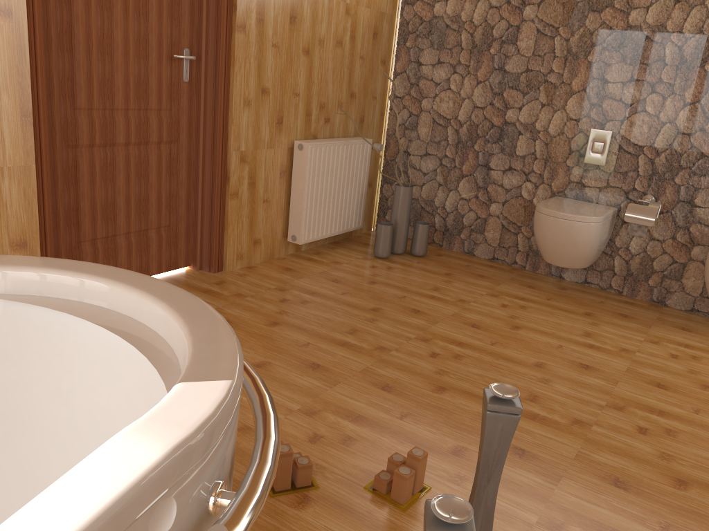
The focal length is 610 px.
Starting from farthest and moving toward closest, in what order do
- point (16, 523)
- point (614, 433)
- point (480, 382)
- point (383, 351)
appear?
point (383, 351), point (480, 382), point (614, 433), point (16, 523)

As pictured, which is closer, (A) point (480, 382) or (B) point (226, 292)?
(A) point (480, 382)

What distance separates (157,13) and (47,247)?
1163mm

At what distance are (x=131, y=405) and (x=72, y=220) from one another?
1794 mm

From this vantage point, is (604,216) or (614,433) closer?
(614,433)

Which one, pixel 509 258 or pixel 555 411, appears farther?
pixel 509 258

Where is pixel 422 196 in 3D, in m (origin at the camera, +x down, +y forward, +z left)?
(-0.48, 4.26, -0.47)

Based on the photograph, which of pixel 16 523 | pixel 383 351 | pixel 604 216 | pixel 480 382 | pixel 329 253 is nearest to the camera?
pixel 16 523

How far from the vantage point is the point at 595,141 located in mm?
3551

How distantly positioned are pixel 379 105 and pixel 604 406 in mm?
2603

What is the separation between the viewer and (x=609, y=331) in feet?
10.1

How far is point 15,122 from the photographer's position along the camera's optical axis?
2.22 metres

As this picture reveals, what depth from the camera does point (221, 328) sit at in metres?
1.01

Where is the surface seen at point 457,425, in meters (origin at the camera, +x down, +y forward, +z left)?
(0.55, 2.10, -0.35)

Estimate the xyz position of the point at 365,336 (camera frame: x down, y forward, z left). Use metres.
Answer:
(0.32, 2.73, -0.05)

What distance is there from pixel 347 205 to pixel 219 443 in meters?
3.22

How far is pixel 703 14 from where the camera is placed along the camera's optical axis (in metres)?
3.15

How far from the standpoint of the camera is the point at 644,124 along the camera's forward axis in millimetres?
3402

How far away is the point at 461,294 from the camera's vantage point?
339cm

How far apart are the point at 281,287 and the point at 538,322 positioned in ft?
4.35

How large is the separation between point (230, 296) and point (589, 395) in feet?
5.52

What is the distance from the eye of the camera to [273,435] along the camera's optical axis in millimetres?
940

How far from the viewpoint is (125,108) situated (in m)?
2.76
